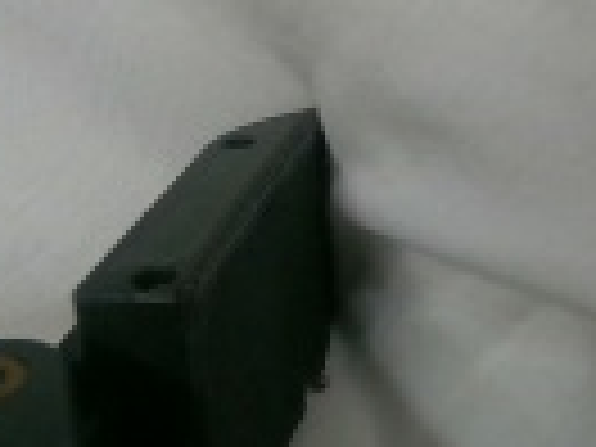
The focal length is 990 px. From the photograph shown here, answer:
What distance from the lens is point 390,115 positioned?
10.8 cm

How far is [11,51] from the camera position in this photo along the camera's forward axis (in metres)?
0.140

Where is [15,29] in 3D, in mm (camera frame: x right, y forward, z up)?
(-36, 140, 26)

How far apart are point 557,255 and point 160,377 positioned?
4.4 centimetres

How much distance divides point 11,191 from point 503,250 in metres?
0.067

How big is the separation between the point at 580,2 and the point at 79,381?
0.057 m

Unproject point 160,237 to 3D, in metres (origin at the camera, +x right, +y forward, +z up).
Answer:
(-0.010, 0.083, -0.001)

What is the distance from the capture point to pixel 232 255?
8.2 centimetres

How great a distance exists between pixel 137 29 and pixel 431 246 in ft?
0.163

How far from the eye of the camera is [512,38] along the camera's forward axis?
97mm

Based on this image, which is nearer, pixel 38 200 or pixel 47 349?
pixel 47 349

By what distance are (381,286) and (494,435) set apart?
0.070 ft

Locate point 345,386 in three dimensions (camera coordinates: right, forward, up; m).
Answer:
(0.006, 0.113, -0.018)

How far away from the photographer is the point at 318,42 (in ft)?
0.373

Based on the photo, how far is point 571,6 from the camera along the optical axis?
9.4 cm

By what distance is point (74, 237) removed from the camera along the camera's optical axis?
13.0 centimetres

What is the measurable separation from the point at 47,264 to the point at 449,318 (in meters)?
0.053

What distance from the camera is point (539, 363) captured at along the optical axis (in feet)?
0.330

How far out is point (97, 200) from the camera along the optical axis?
0.428 ft
